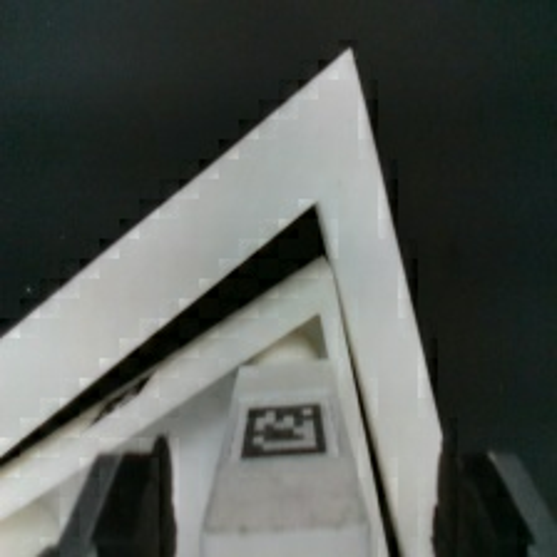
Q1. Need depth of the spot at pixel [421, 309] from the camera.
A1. The camera sees the spot at pixel [421, 309] at a depth of 16.0 cm.

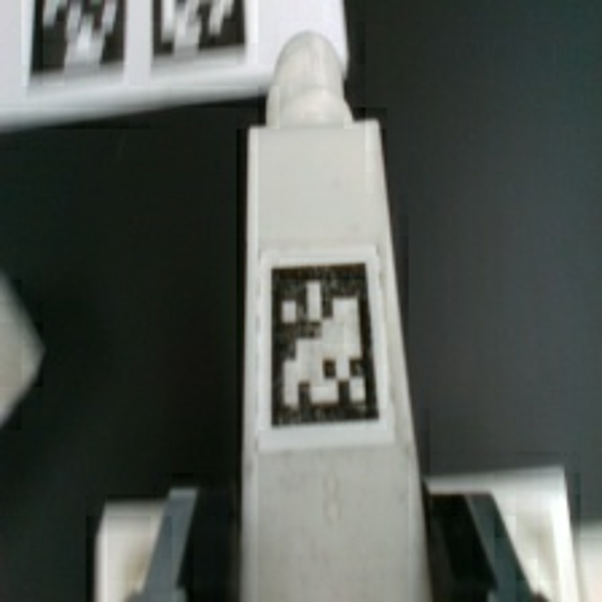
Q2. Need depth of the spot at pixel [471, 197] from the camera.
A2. The camera sees the spot at pixel [471, 197] at a depth of 19.7 cm.

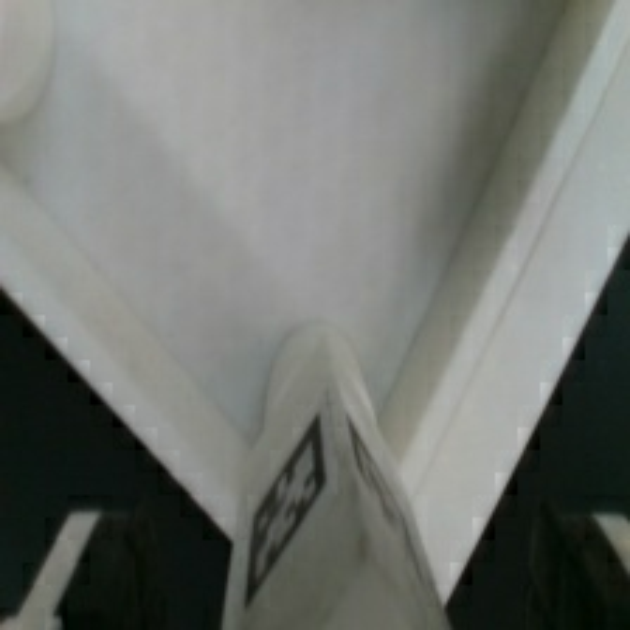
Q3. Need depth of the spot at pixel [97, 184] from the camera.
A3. The camera sees the spot at pixel [97, 184] at a depth of 13.7 cm.

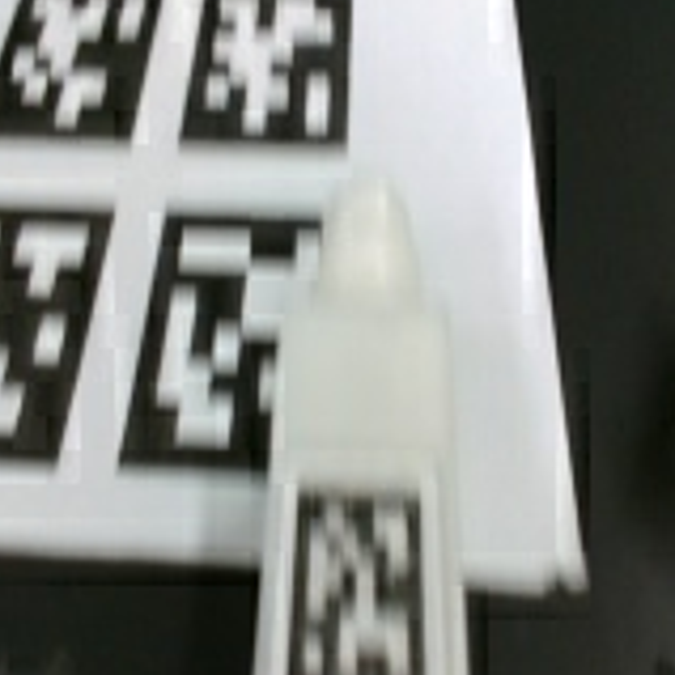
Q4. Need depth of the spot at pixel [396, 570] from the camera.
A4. The camera sees the spot at pixel [396, 570] at a depth of 9.9 cm.

